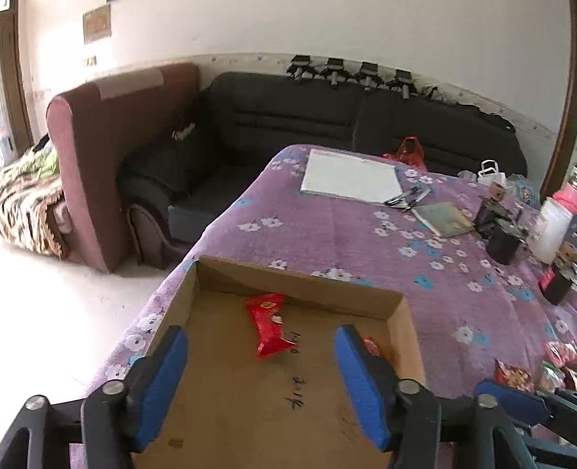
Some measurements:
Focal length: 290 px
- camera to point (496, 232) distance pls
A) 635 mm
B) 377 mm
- B)
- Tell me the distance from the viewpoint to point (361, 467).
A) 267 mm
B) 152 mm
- B)
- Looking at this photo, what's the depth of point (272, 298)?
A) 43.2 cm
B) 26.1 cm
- B)
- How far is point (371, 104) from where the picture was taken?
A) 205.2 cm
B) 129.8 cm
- B)
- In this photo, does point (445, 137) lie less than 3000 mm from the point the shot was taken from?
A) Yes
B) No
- A)
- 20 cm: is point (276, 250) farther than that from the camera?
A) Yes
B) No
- A)
